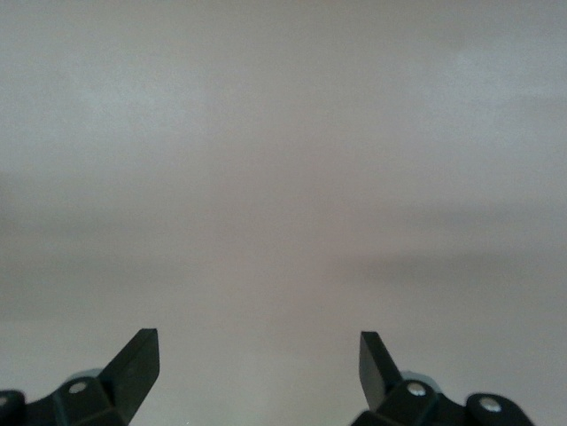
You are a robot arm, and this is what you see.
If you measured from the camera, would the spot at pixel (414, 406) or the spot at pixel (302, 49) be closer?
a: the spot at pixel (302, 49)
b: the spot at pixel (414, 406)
b
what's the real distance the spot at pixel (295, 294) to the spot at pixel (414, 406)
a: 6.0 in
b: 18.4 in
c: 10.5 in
b
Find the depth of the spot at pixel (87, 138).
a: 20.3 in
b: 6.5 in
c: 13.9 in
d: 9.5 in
a
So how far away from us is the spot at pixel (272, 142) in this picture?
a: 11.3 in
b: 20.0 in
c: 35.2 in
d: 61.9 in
b
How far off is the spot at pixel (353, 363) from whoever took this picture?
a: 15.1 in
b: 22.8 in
b
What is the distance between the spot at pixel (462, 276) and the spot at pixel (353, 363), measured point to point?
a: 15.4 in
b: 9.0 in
b
